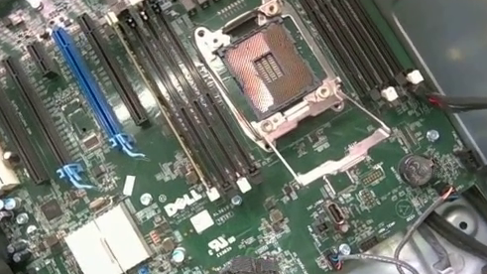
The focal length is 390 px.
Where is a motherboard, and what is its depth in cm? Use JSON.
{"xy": [185, 106], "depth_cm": 27.3}
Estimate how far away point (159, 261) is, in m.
0.27
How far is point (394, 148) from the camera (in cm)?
27.4
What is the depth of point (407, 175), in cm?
26.7
